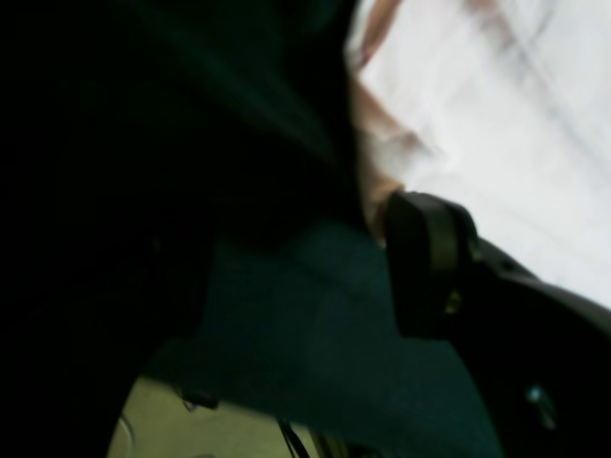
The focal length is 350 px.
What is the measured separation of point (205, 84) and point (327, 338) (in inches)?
4.13

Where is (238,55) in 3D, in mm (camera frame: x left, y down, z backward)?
(22, -58, -116)

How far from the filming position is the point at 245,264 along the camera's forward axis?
0.130 m

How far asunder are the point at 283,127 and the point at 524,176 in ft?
0.336

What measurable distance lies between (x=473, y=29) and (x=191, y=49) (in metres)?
0.103

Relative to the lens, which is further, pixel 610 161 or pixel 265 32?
pixel 610 161

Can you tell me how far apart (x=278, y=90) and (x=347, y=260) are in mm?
68

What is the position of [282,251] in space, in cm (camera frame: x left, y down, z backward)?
(0.9, 0.9, -13.2)

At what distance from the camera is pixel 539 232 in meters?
0.153

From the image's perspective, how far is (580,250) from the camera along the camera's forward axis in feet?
0.529

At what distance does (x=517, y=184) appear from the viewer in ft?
0.472

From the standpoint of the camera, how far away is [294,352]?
13.7 cm

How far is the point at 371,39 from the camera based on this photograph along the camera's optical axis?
4.64 inches

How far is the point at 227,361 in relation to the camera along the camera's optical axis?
13.2 centimetres

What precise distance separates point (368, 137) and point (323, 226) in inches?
1.43

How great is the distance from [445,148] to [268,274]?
3.21 inches

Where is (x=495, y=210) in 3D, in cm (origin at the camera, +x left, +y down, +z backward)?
(-7.9, -0.8, -14.4)

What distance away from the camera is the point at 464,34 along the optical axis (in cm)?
12.7

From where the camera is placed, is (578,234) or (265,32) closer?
(265,32)

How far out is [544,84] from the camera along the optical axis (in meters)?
0.136
